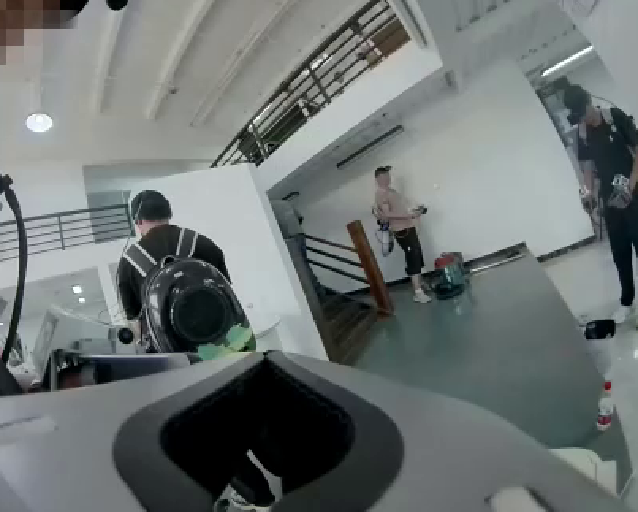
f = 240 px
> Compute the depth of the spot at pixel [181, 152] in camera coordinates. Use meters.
5.55 m, roughly.
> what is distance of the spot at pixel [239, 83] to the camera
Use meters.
Looks like 5.26 m.
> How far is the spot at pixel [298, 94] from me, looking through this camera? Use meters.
Maybe 3.44 m.
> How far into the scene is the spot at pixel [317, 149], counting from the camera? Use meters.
3.22 m, roughly.
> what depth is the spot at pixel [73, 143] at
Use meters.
Somewhere near 3.56 m.
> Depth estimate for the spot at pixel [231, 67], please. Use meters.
The depth is 4.64 m.
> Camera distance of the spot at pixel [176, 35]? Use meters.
The spot at pixel [176, 35] sits about 3.41 m away.
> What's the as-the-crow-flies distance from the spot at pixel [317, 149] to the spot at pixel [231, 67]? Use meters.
Roughly 4.01 m in a straight line.
